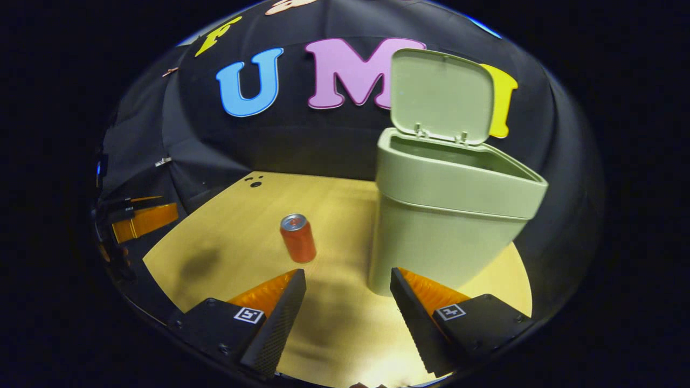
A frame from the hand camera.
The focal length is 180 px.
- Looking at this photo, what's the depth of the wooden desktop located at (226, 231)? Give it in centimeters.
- I'd estimate 43.2 centimeters.
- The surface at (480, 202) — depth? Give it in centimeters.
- 11.2 centimeters, roughly.
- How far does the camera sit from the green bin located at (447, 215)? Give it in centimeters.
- It's roughly 13.2 centimeters from the lens.
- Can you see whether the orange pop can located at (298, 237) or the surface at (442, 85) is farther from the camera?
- The orange pop can located at (298, 237), by depth.
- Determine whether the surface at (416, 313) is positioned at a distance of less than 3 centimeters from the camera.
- No
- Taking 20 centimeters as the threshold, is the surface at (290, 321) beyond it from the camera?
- No
